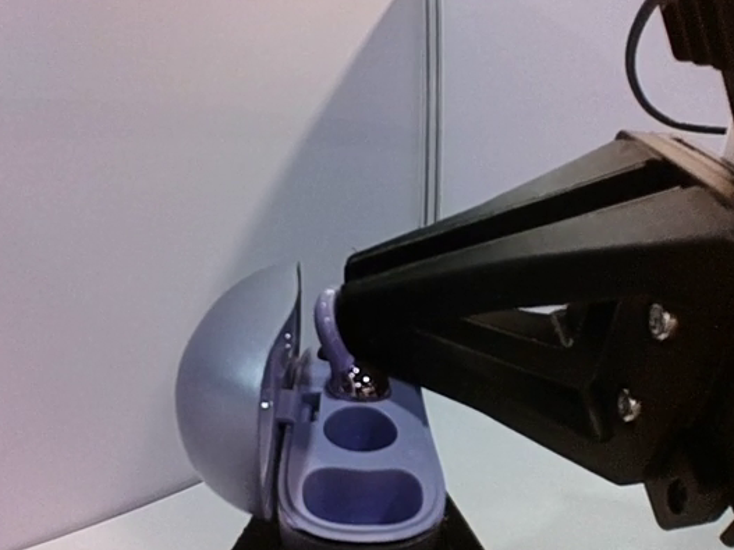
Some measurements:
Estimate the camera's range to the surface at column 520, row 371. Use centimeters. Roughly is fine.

10

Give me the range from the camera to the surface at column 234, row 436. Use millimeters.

73

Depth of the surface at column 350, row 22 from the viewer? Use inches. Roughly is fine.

28

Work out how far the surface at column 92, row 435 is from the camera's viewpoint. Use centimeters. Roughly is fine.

48

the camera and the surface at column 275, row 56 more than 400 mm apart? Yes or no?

yes

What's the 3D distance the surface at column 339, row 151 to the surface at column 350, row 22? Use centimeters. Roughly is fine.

22

